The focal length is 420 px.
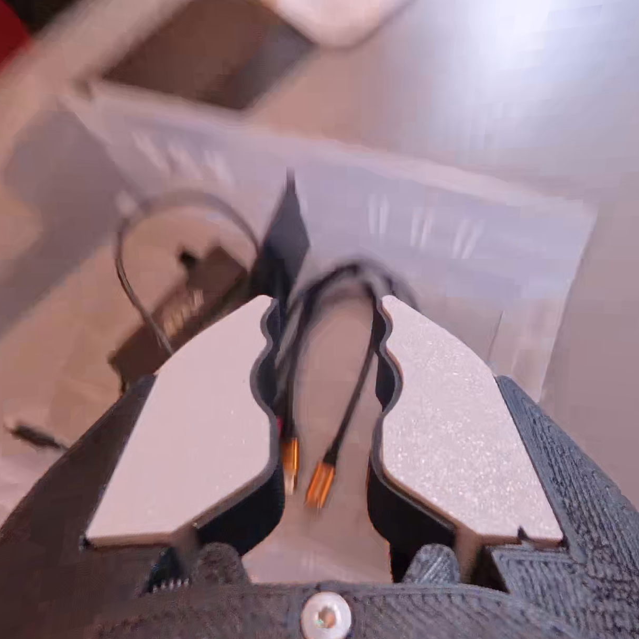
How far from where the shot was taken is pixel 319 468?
0.246 metres

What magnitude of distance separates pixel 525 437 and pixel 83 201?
0.291 meters

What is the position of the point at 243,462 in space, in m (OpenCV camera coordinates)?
(-0.013, 0.025, 0.073)

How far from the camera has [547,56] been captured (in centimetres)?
30.4

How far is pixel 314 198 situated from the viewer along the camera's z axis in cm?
23.0

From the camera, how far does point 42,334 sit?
283mm

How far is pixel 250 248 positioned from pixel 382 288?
0.319 feet

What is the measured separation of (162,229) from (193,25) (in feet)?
0.606

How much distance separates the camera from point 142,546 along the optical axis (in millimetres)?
61

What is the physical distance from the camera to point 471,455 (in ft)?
0.243

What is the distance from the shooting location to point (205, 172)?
248 millimetres

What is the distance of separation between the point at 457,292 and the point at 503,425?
0.650 feet

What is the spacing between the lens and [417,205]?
0.202m

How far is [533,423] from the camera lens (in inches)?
3.19

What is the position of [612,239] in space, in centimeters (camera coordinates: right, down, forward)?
(18.5, -5.0, 26.4)

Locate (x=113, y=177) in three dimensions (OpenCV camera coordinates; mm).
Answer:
(-136, -93, 287)
